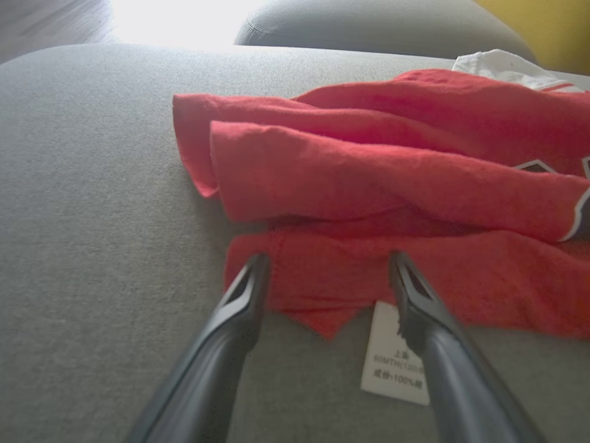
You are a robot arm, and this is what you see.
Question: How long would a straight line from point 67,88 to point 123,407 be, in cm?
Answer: 24.6 cm

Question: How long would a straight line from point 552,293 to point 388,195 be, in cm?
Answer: 7.6 cm

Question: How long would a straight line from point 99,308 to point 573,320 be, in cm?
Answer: 18.4 cm

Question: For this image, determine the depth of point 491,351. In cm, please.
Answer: 10.7 cm

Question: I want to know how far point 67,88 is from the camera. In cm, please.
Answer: 24.1 cm

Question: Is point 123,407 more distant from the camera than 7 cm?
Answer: yes

